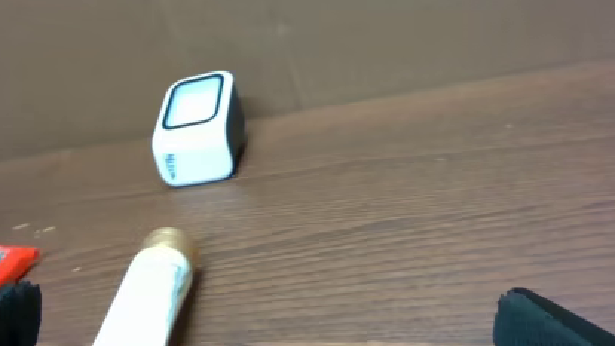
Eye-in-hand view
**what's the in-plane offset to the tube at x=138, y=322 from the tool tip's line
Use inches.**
Left: 3.4 in, then down: 7.0 in

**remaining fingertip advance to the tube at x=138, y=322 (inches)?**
6.6 in

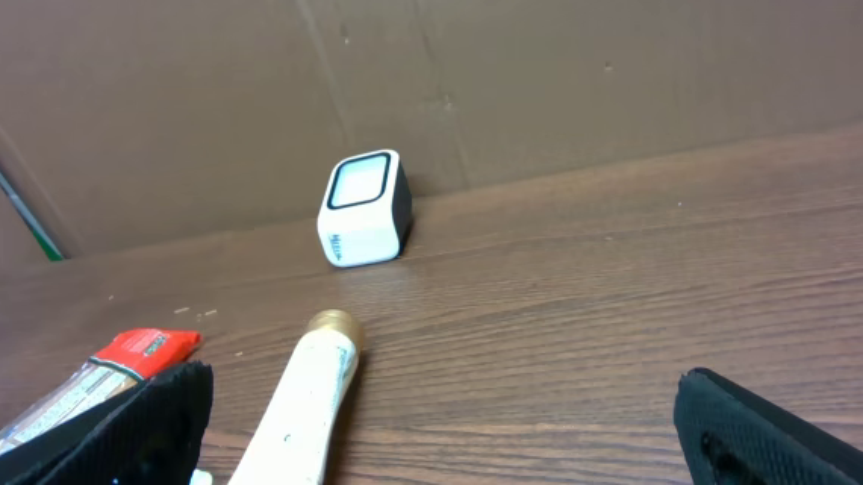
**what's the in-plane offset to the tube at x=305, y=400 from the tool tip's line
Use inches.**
Left: 3.7 in, then down: 7.0 in

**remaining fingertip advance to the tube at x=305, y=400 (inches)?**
6.7 in

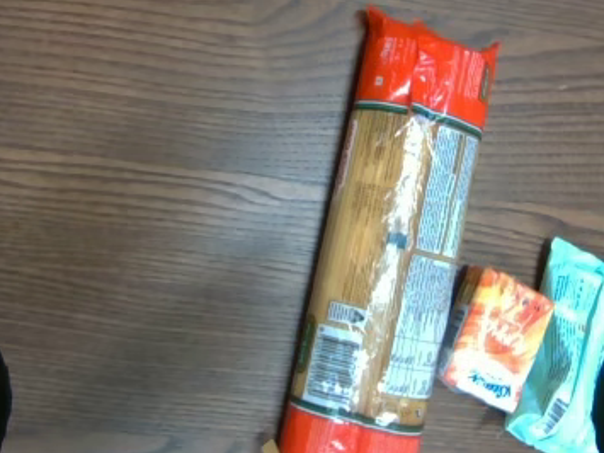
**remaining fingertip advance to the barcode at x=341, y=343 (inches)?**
6.8 in

